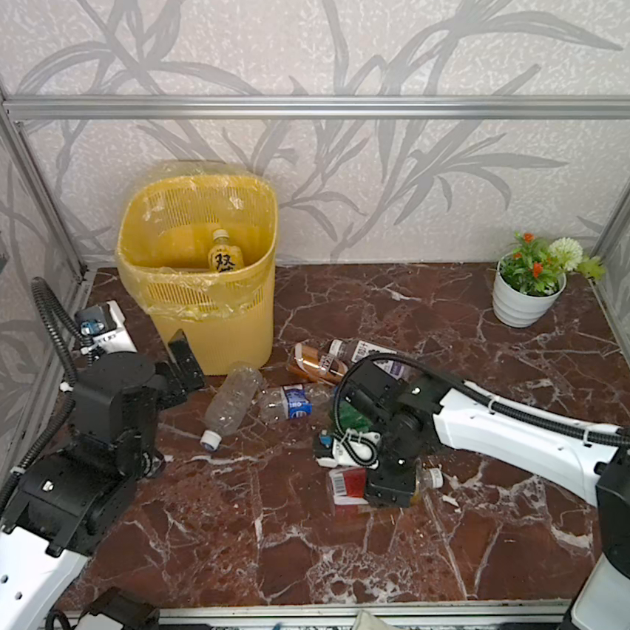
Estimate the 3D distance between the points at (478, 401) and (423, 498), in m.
0.378
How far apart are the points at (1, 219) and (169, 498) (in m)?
0.588
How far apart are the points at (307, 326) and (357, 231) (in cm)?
25.3
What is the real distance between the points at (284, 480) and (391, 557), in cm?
21.0
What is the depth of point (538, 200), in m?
1.145
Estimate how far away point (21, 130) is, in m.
0.986
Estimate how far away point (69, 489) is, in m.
0.464
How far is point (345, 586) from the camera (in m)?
0.810
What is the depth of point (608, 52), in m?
0.914
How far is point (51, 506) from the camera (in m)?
0.458
